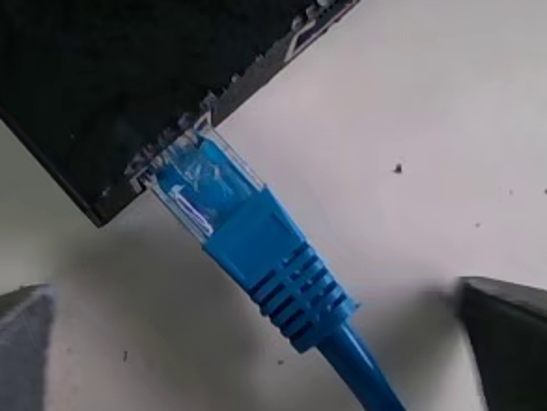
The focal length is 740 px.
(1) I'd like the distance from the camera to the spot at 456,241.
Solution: 4.4 inches
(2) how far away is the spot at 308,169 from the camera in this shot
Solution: 4.3 inches
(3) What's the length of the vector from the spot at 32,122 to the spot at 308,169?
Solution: 1.6 inches
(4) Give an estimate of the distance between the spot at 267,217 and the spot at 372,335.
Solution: 1.0 inches
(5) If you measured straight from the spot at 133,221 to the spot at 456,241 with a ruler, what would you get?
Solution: 1.9 inches
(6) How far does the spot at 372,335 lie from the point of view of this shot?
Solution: 4.2 inches
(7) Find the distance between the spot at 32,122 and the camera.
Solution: 3.4 inches
